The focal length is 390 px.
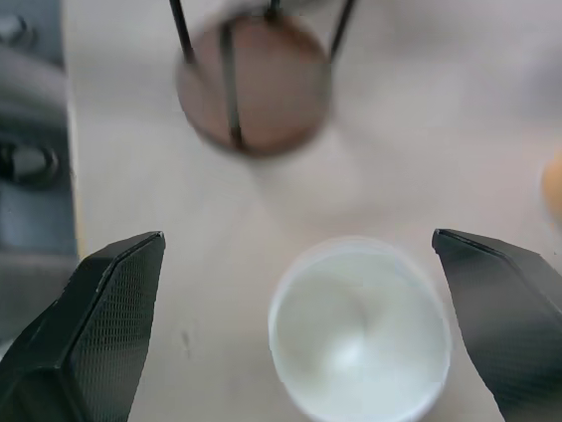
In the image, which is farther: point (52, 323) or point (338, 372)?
point (338, 372)

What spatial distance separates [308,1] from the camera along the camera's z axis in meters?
0.28

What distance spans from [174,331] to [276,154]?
12.7 cm

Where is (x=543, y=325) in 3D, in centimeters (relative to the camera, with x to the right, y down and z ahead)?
(4.4, 1.9, 6.8)

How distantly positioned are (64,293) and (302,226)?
192mm

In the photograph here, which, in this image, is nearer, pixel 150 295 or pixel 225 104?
pixel 150 295

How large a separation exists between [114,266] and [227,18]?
253 mm

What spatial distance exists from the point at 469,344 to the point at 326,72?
225 mm

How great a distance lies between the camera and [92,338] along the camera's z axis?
6.1cm

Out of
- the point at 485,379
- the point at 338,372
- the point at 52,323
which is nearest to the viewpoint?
the point at 52,323

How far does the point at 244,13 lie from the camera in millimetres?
277

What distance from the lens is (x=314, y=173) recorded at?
261 mm

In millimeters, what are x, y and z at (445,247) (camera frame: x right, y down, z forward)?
(41, 9, 101)

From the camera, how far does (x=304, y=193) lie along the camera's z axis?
0.26 metres

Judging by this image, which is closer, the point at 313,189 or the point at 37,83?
the point at 313,189

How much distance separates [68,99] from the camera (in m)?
0.26

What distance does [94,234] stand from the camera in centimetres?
23.9

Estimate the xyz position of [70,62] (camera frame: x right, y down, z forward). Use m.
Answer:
(-0.146, -0.103, 0.262)

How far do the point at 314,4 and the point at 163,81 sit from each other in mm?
124

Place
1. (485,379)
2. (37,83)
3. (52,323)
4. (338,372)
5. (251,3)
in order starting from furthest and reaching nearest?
(37,83), (251,3), (338,372), (485,379), (52,323)

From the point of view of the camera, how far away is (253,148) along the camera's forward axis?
25.9cm

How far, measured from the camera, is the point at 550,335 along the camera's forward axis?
0.218ft

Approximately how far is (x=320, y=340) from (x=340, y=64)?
187mm
